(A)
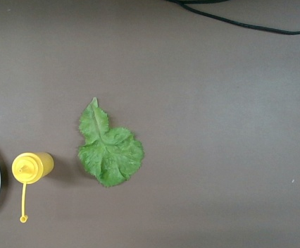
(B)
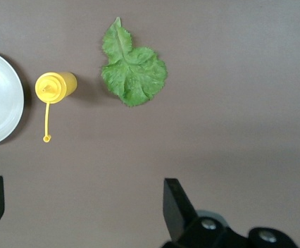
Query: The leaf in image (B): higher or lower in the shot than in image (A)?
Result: Higher
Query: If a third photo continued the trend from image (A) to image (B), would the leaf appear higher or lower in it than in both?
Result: Higher
